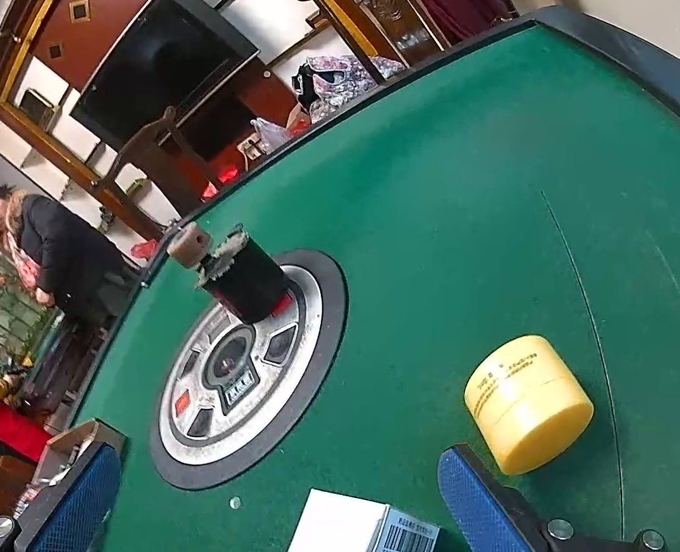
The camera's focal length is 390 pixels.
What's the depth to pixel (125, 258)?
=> 169.6 cm
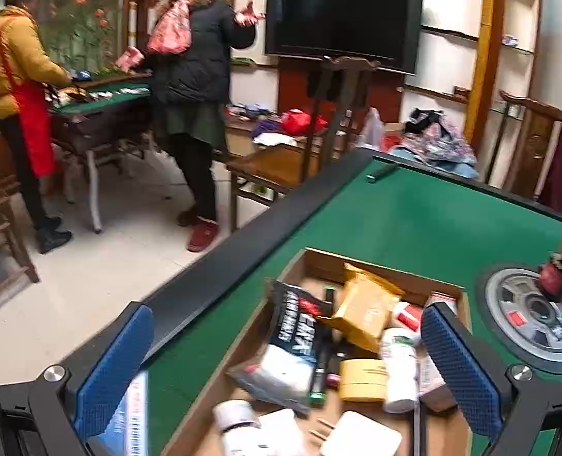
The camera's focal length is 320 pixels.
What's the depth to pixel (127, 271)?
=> 146.1 cm
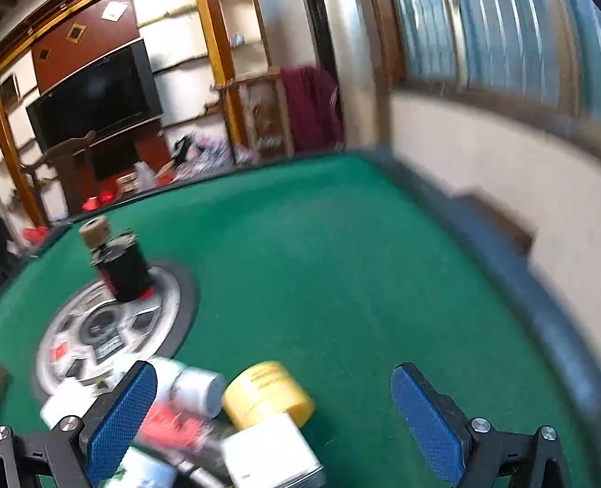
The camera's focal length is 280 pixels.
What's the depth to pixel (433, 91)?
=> 123.5 cm
